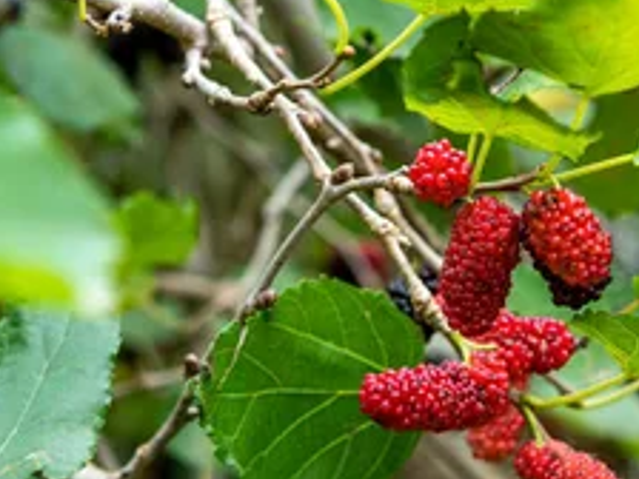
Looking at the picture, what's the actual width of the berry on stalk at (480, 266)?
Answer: 1.1 centimeters.
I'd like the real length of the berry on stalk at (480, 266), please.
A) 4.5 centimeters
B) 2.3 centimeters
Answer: B)
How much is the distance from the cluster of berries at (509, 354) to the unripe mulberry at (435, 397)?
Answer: 1.5 centimeters.
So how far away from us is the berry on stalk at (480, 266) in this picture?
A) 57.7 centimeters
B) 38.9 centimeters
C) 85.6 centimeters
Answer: B)
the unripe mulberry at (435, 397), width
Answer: 1.0 centimeters.
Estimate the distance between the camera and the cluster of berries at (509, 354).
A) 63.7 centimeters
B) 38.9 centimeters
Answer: B)
